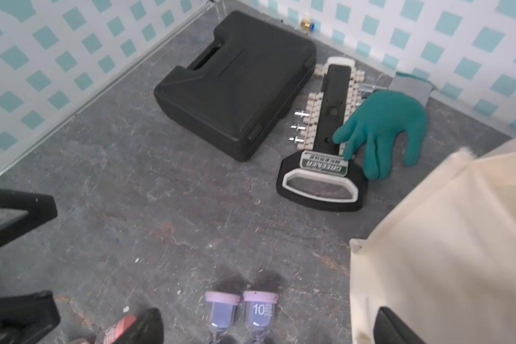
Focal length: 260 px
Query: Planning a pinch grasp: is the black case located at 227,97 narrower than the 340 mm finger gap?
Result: Yes.
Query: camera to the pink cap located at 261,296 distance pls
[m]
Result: ~0.306 m.
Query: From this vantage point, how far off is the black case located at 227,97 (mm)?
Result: ~413 mm.
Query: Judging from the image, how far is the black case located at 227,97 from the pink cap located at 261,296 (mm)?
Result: ~275 mm.
